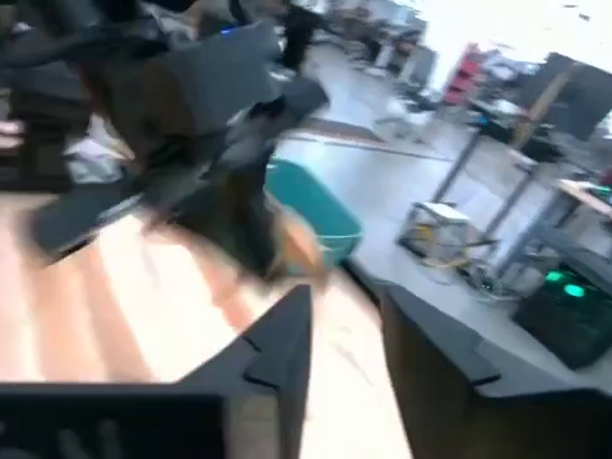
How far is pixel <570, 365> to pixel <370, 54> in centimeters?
377.4 centimetres.

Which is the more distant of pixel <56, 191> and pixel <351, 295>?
Pixel <351, 295>.

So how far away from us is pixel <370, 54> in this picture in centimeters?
477.4 centimetres.

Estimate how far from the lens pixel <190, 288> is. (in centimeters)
47.5 centimetres.

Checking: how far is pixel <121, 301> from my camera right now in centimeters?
41.9 centimetres.

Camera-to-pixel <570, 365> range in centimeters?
242.8 centimetres.

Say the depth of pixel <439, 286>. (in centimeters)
267.9 centimetres.

